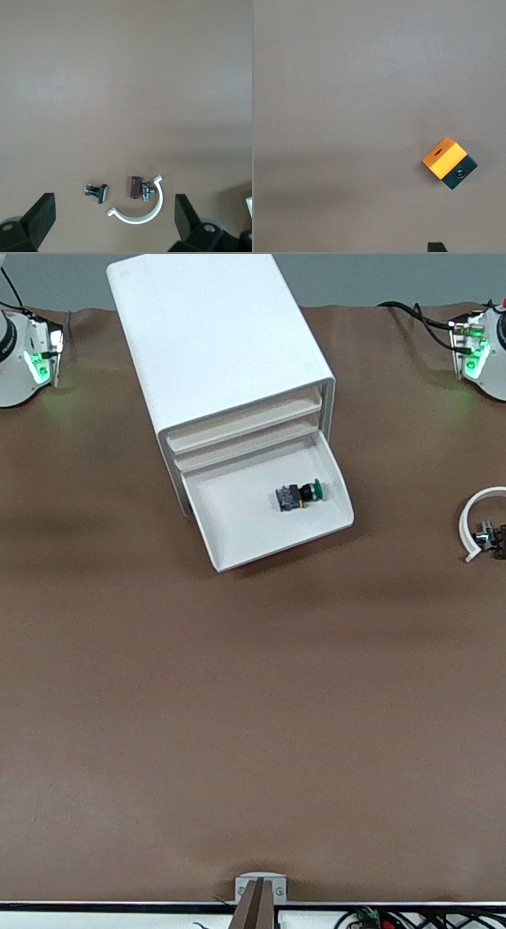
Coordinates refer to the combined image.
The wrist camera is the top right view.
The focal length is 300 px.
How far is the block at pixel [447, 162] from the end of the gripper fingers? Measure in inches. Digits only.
18
